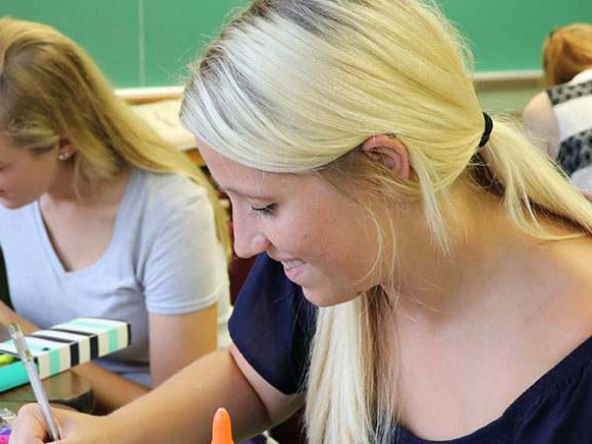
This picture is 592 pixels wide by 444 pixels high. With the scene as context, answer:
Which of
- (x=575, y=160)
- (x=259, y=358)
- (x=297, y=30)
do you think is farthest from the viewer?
(x=575, y=160)

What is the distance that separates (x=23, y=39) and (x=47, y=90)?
0.32ft

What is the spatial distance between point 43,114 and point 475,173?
37.6 inches

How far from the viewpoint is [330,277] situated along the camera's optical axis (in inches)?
42.1

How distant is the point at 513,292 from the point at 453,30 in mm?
256

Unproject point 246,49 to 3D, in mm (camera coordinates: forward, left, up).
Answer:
(1028, 46, 154)

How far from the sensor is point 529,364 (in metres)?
1.07

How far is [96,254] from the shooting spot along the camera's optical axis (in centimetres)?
200

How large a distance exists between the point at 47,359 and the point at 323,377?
1.55 ft

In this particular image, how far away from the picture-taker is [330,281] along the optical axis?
3.52ft

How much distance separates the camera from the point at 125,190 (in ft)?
6.46

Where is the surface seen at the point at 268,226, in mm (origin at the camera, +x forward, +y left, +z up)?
(1055, 26, -4)

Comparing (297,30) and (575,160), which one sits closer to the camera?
(297,30)

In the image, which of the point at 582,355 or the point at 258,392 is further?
the point at 258,392

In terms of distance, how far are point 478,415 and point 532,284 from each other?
135 millimetres

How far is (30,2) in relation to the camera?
14.1 feet

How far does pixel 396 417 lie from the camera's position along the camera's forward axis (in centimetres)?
118

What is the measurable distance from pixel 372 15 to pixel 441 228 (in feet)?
0.67

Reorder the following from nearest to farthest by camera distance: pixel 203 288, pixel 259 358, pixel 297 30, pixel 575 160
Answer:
1. pixel 297 30
2. pixel 259 358
3. pixel 203 288
4. pixel 575 160

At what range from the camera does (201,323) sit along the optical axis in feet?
6.34

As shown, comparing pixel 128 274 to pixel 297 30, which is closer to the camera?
pixel 297 30

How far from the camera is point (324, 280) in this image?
107 cm

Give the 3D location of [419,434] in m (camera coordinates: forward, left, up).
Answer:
(1.16, -0.12, -0.21)
